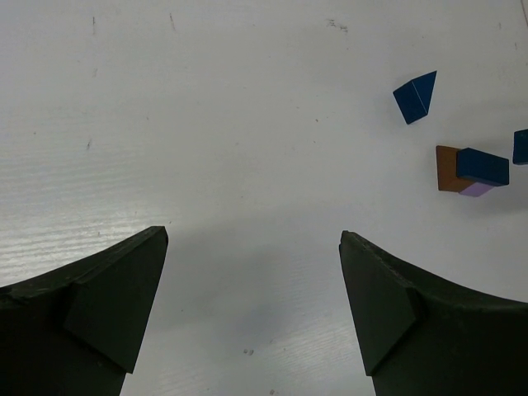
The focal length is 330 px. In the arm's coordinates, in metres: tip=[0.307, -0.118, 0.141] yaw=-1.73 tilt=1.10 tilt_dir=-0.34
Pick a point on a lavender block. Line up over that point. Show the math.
Lavender block: pixel (477, 189)
Where the gripper would land: (205, 248)
Error right in the image ≈ 0.299 m
Error up in the image ≈ 0.072 m
Image right, in the arm's axes = (cos(yaw), sin(yaw)) = (cos(-1.73), sin(-1.73)) = (-0.159, -0.987)
Image up, in the arm's axes = (-sin(yaw), cos(yaw)) = (0.987, -0.159)
Move = error right · image right + error up · image up = 0.299 · (-0.159, -0.987) + 0.072 · (0.987, -0.159) = (0.024, -0.307) m
Target = tip + move = (0.307, -0.118) + (0.024, -0.307) = (0.331, -0.425) m
Length of the move = √(0.024² + (-0.307)²) = 0.308 m
Lined up before the move (within 0.02 m)? 0.308 ≥ 0.02, so no
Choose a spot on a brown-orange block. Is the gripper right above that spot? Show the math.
Brown-orange block: pixel (451, 183)
Where the gripper would land: (205, 248)
Error right in the image ≈ 0.260 m
Error up in the image ≈ 0.075 m
Image right, in the arm's axes = (cos(yaw), sin(yaw)) = (cos(-1.73), sin(-1.73)) = (-0.159, -0.987)
Image up, in the arm's axes = (-sin(yaw), cos(yaw)) = (0.987, -0.159)
Move = error right · image right + error up · image up = 0.260 · (-0.159, -0.987) + 0.075 · (0.987, -0.159) = (0.033, -0.269) m
Target = tip + move = (0.307, -0.118) + (0.033, -0.269) = (0.340, -0.387) m
Length of the move = √(0.033² + (-0.269)²) = 0.271 m
Lined up (within 0.02 m)? 0.271 ≥ 0.02, so no
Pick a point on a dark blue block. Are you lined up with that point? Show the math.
Dark blue block: pixel (521, 135)
Where the gripper would land: (205, 248)
Error right in the image ≈ 0.277 m
Error up in the image ≈ 0.108 m
Image right, in the arm's axes = (cos(yaw), sin(yaw)) = (cos(-1.73), sin(-1.73)) = (-0.159, -0.987)
Image up, in the arm's axes = (-sin(yaw), cos(yaw)) = (0.987, -0.159)
Move = error right · image right + error up · image up = 0.277 · (-0.159, -0.987) + 0.108 · (0.987, -0.159) = (0.063, -0.291) m
Target = tip + move = (0.307, -0.118) + (0.063, -0.291) = (0.370, -0.409) m
Length of the move = √(0.063² + (-0.291)²) = 0.298 m
Lined up (within 0.02 m)? 0.298 ≥ 0.02, so no
